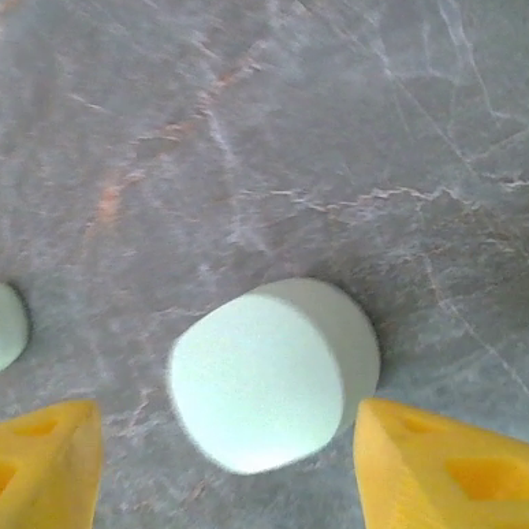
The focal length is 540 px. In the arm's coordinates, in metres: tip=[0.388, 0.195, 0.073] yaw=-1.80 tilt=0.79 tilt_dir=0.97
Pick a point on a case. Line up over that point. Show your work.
Case: at (274, 373)
Going straight down, the gripper lands at: (324, 368)
Gap right in the picture ≈ -0.012 m
Gap up in the picture ≈ -0.005 m
Picture right, in the arm's axes = (cos(yaw), sin(yaw)) = (cos(-1.80), sin(-1.80)) = (-0.227, -0.974)
Picture up, in the arm's axes = (-sin(yaw), cos(yaw)) = (0.974, -0.227)
Move = gap right * picture right + gap up * picture up = -0.012 * (-0.227, -0.974) + (-0.005) * (0.974, -0.227) = (-0.002, 0.013) m
New position = tip + move = (0.388, 0.195) + (-0.002, 0.013) = (0.386, 0.208) m
Distance to move = sqrt((-0.002)^2 + 0.013^2) = 0.013 m
Already lined up (within 0.02 m)? 0.013 < 0.02, so yes
